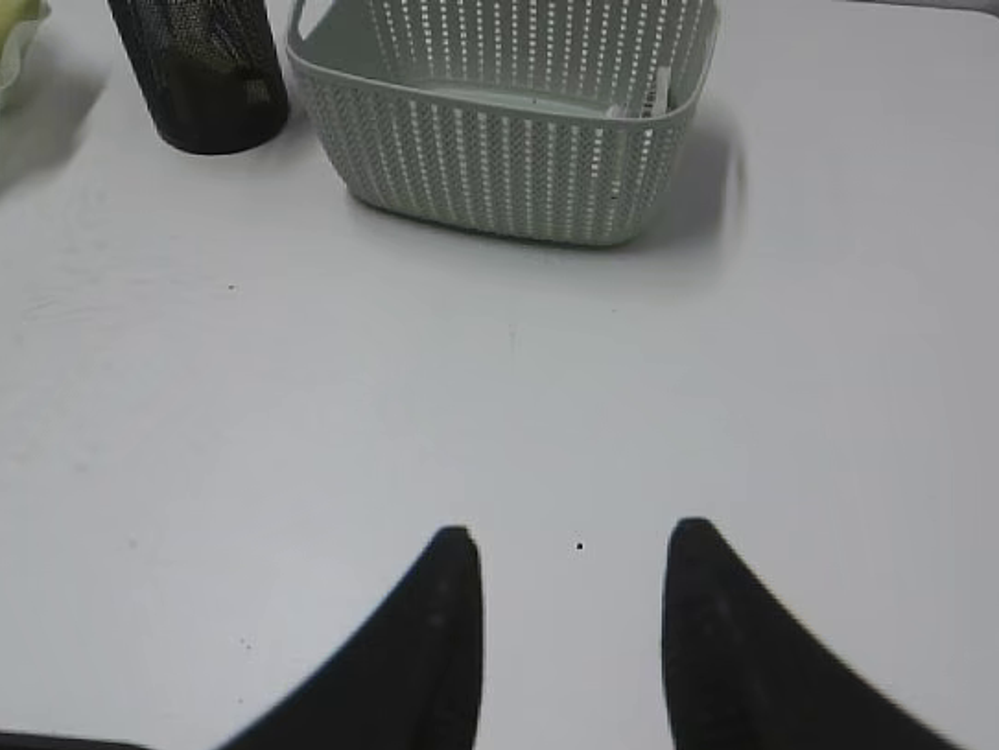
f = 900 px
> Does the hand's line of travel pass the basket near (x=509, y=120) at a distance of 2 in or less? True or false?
true
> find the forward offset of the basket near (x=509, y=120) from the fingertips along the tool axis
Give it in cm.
32 cm more.
